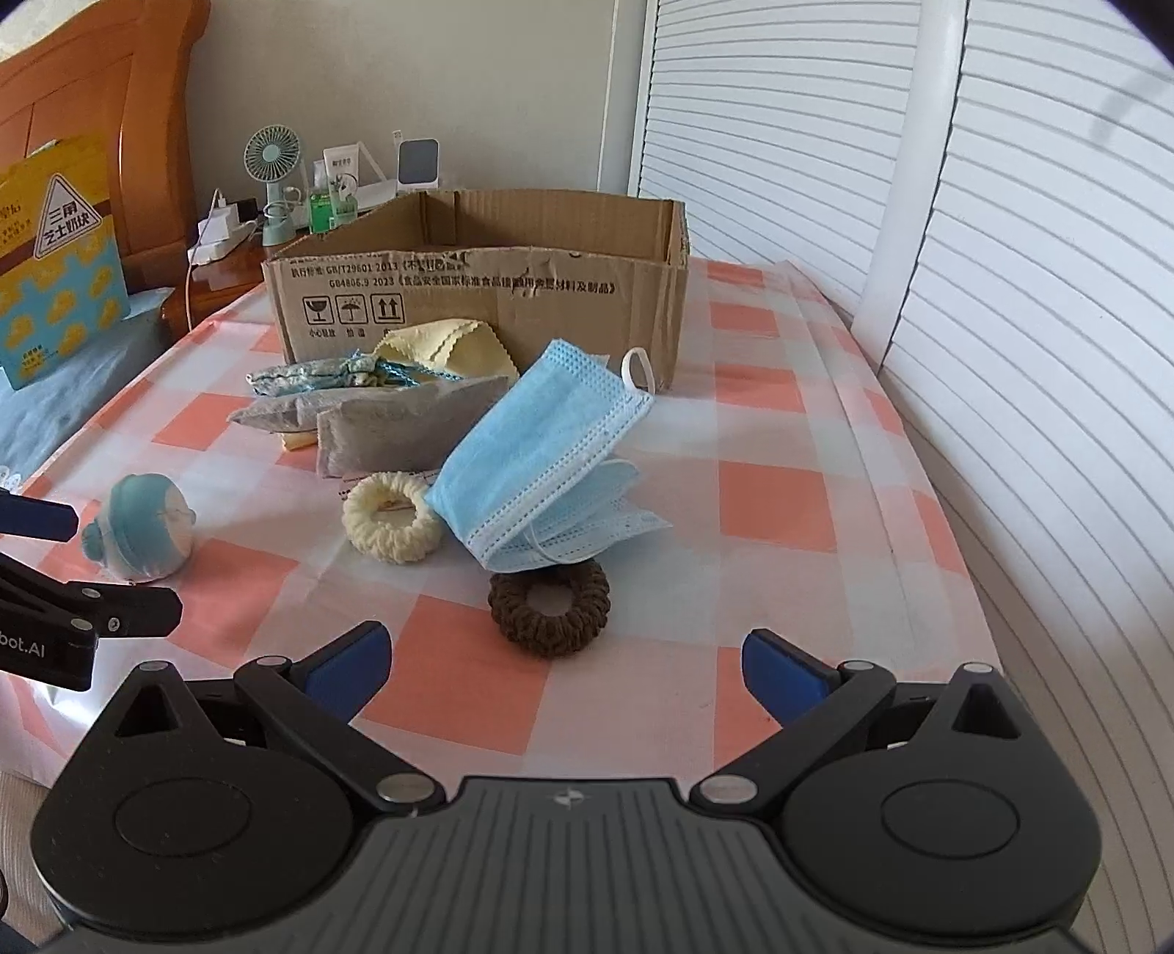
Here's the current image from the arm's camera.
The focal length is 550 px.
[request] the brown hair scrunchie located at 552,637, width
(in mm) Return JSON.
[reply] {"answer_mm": 40}
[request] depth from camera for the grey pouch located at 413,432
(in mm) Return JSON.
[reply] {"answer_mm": 225}
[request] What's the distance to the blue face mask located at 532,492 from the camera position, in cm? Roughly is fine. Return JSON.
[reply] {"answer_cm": 19}
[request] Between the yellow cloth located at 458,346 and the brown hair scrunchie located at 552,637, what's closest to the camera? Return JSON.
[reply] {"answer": "brown hair scrunchie"}
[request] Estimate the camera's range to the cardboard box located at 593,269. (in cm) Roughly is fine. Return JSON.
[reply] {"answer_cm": 26}
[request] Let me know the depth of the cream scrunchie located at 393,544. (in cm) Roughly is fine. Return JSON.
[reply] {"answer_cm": 20}
